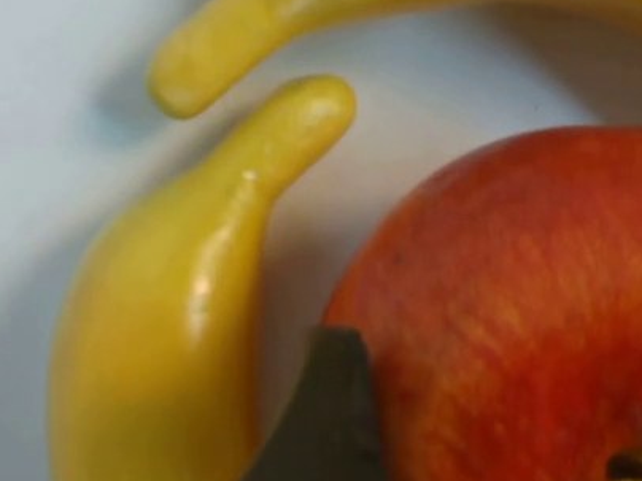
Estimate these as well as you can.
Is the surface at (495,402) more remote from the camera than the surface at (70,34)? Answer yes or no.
No.
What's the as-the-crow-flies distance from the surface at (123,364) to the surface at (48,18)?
72 mm.
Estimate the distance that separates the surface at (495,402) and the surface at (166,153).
99 mm.
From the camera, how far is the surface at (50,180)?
187 mm.
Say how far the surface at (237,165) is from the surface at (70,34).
47 mm.
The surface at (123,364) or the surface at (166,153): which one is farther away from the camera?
The surface at (166,153).
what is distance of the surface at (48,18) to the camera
184 mm.
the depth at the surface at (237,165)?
166 mm.
